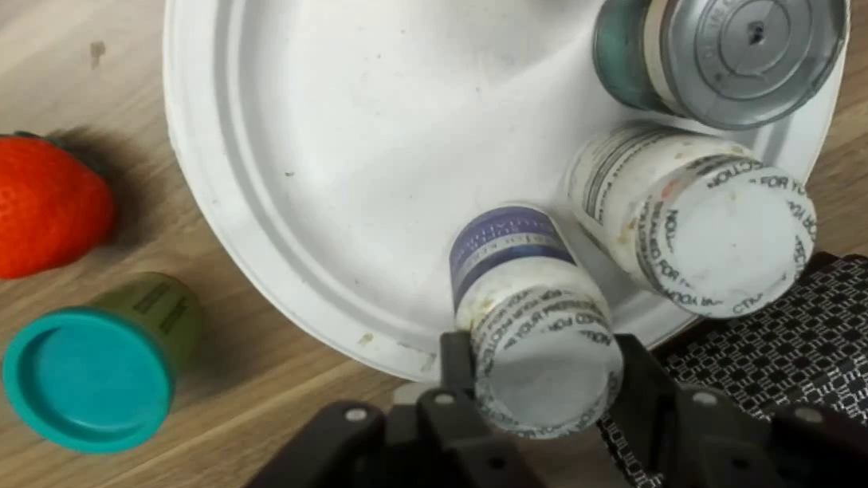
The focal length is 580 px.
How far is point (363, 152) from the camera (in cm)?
21.2
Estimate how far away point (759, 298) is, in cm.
14.5
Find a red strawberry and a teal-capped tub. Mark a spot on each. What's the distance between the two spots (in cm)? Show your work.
Red strawberry: at (29, 203), depth ≈ 17.8 cm
Teal-capped tub: at (88, 379), depth ≈ 19.0 cm
Difference across the image ≈ 5.6 cm
Depth difference = 19.0 - 17.8 = 1.2 cm
Straight-line distance = √(difference across the image² + depth difference²) = √(5.6² + 1.2²) = 5.7 cm
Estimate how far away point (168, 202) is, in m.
0.220
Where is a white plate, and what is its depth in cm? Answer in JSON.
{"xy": [367, 159], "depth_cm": 21.4}
